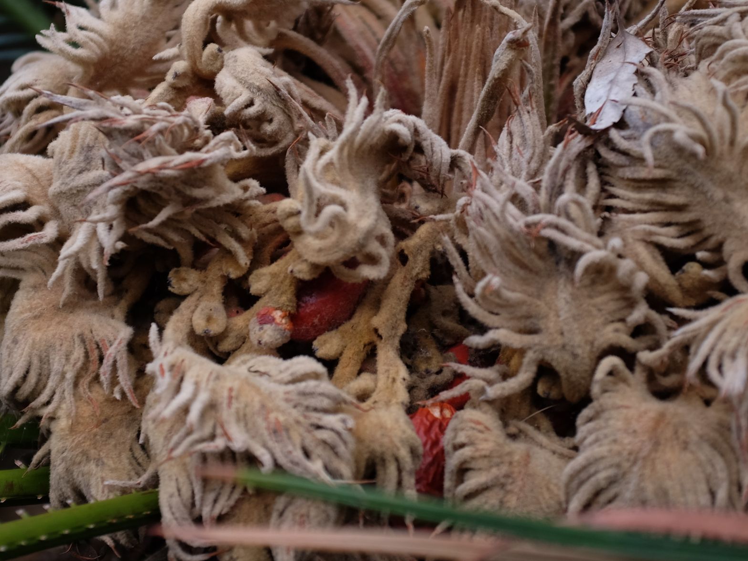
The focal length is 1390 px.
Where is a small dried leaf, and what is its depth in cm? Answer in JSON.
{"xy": [612, 77], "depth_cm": 48.7}
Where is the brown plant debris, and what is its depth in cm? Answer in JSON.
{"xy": [478, 196], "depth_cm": 46.4}
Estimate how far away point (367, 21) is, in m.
0.605
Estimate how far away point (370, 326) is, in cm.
50.2
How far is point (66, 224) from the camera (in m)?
0.507
